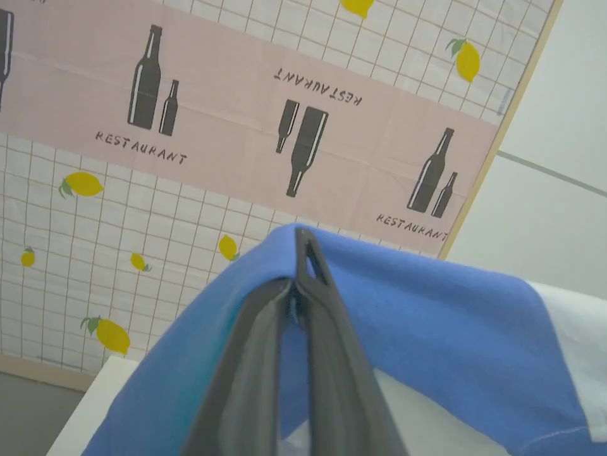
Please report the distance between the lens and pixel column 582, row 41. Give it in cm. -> 83.4 cm
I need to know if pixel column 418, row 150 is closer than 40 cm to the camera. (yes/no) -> No
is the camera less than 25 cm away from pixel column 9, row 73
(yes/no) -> No
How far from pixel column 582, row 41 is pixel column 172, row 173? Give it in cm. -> 111.7 cm
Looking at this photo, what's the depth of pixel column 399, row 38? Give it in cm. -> 58.3 cm
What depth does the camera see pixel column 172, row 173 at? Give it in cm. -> 60.2 cm
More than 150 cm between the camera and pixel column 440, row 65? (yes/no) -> No
